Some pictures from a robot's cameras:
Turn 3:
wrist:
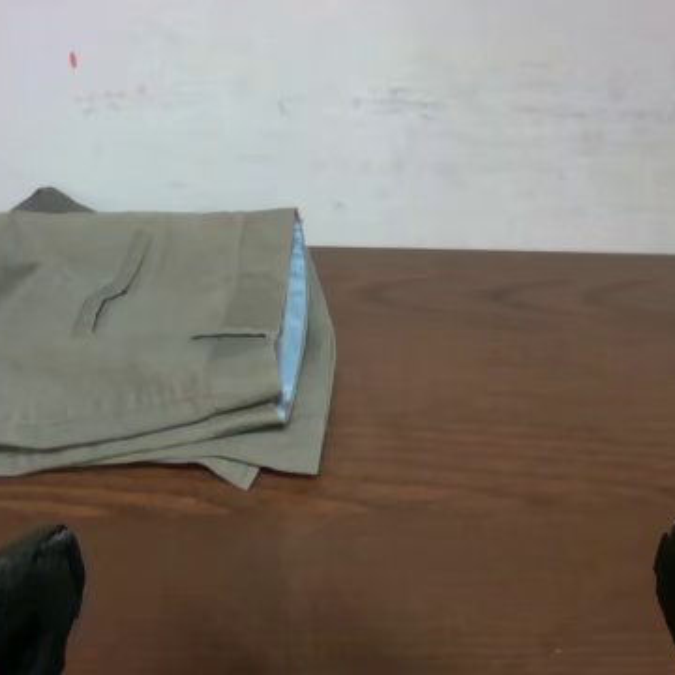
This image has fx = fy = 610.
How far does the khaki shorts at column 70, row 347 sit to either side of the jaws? From here, 16.8cm left.
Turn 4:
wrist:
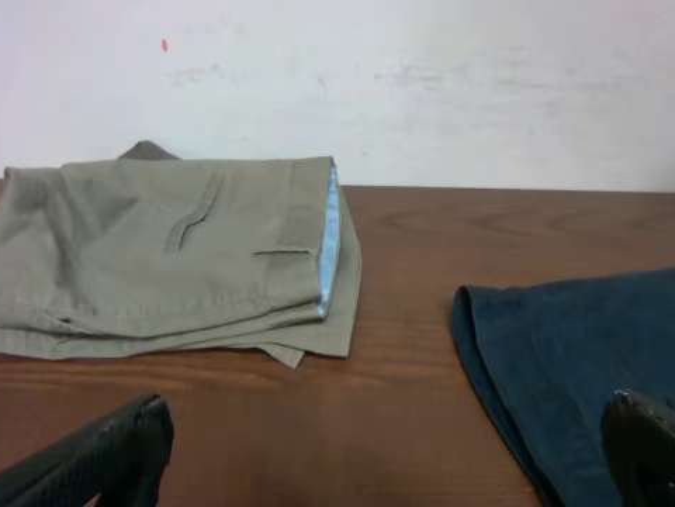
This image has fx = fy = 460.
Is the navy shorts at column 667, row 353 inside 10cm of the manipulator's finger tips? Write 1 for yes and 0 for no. 0
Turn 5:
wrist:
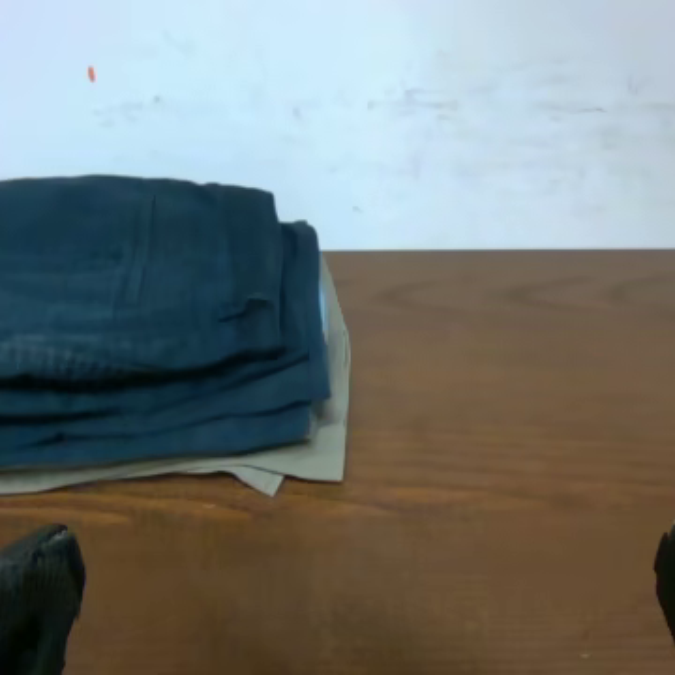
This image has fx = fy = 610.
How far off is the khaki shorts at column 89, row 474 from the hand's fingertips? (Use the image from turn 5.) The khaki shorts at column 89, row 474 is 27.8cm away.
